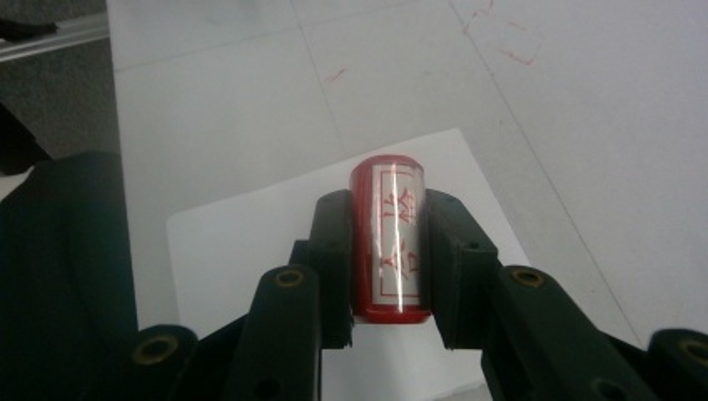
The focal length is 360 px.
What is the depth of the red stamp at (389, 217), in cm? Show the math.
Physical size ~ 4.3 cm
Edges: (388, 156), (392, 323)
Size in pixels = sqrt((392 - 388)**2 + (323 - 156)**2) = 167 px
Distance from the camera = focal length * physical size / size in pixels = 360 * 4.3 / 167 = 9.3 cm
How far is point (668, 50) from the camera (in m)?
0.208
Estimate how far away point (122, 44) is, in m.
0.204
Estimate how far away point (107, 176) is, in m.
0.243
